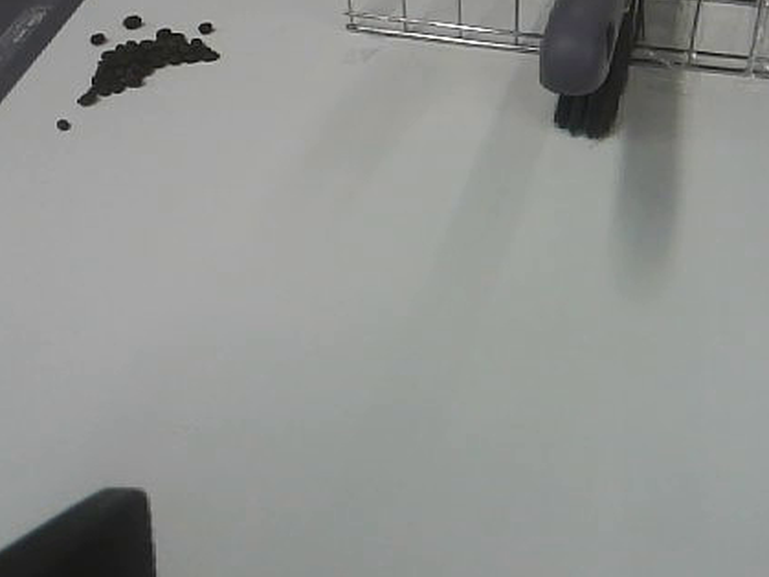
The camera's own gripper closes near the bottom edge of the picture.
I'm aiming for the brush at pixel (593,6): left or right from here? That's right.
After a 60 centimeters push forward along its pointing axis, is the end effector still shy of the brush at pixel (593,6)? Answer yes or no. No.
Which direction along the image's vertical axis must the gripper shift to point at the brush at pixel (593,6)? Head up to aim at the brush at pixel (593,6).
